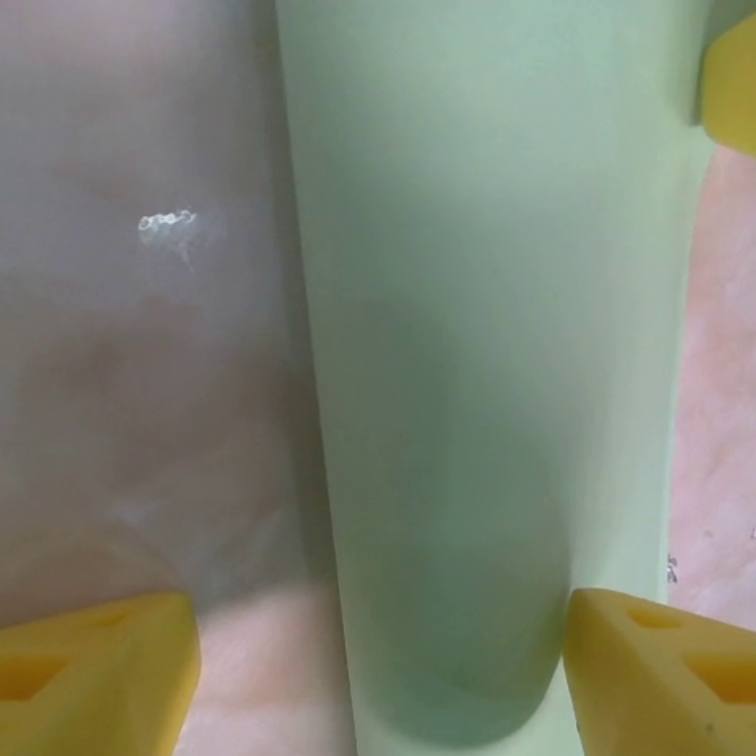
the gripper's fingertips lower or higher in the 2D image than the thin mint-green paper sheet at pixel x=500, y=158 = lower
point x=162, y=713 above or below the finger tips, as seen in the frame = below
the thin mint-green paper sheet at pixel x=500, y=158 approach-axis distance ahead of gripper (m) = 0.012
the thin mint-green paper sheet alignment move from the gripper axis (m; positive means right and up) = [0.015, 0.064]
